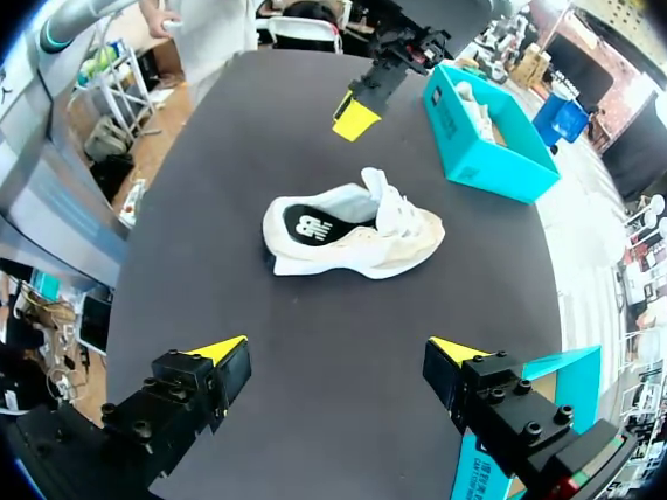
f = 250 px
Between the spot at (201,152) and the spot at (398,115), the object deeper in the scene is the spot at (398,115).
When the spot at (139,219) and the spot at (243,84) are compared by distance to the camera, the closer is the spot at (139,219).
The distance from the camera to the spot at (470,68) is 2048 mm.
The depth at the spot at (276,221) is 295 mm.
The distance from the camera to the spot at (493,166) is 426 mm.
The actual distance between the spot at (276,221) and the spot at (398,115) is close to 491 mm.
